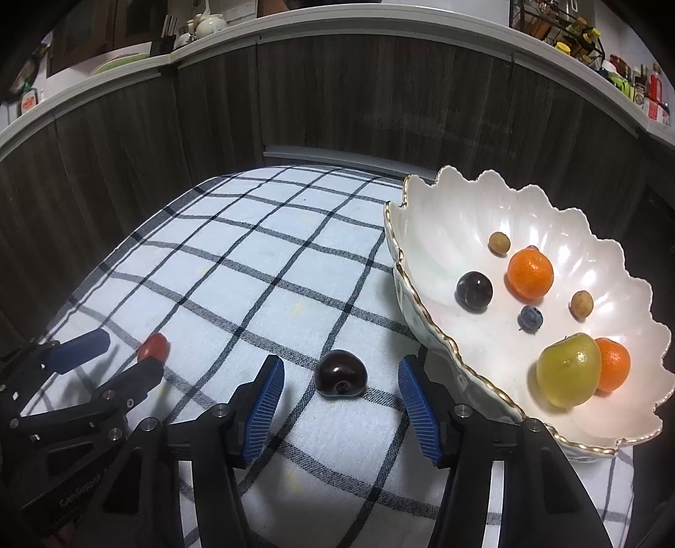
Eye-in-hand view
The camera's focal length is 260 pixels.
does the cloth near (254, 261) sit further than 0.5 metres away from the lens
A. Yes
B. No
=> B
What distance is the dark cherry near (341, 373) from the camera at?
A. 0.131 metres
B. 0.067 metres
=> A
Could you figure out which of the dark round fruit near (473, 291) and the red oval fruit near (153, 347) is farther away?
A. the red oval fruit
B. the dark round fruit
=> B
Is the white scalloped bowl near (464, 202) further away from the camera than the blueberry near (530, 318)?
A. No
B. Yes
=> B
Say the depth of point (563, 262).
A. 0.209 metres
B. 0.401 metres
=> A
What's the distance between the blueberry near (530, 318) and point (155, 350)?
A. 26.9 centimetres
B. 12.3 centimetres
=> A
